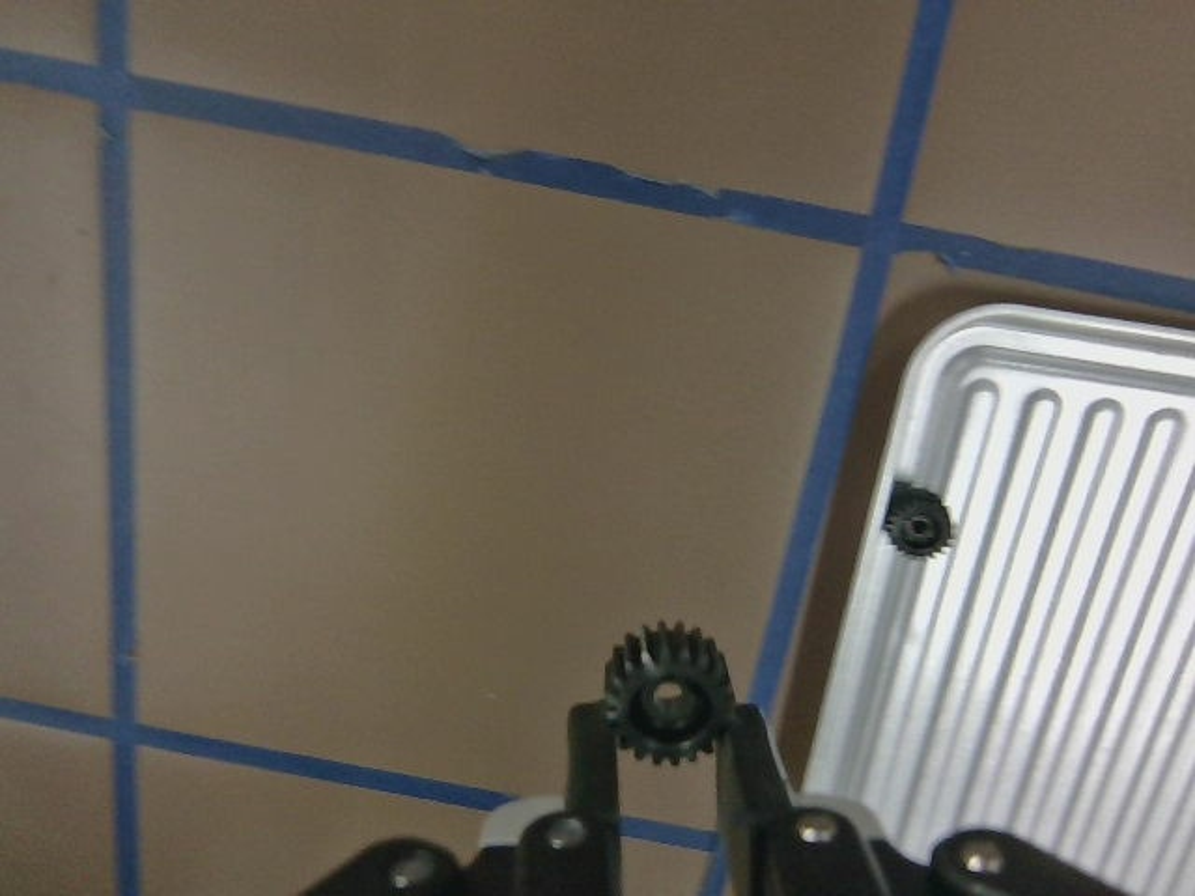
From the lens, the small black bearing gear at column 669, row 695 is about 153 millimeters away.
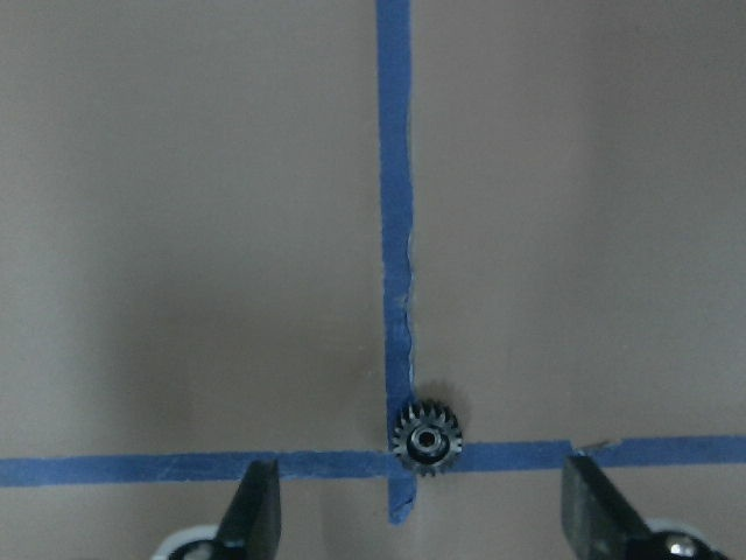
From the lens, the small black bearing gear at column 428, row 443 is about 171 millimeters away.
